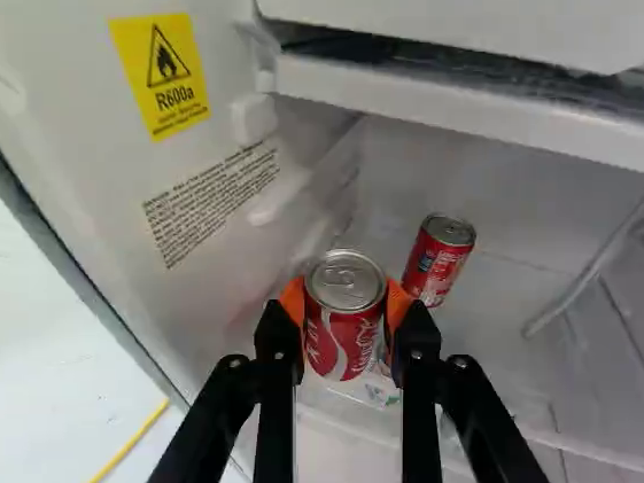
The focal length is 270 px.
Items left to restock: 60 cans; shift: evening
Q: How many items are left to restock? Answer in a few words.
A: 60 cans
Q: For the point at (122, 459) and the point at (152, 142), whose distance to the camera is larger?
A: The point at (122, 459).
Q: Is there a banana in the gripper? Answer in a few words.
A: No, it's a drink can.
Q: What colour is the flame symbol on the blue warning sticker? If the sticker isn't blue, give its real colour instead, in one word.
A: Yellow
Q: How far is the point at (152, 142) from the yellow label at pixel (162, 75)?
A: 0.022m.
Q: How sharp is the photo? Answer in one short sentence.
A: The photo is a little soft and blurry.
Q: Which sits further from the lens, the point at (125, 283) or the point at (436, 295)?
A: The point at (436, 295).
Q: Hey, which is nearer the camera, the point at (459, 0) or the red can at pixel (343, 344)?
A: The point at (459, 0).
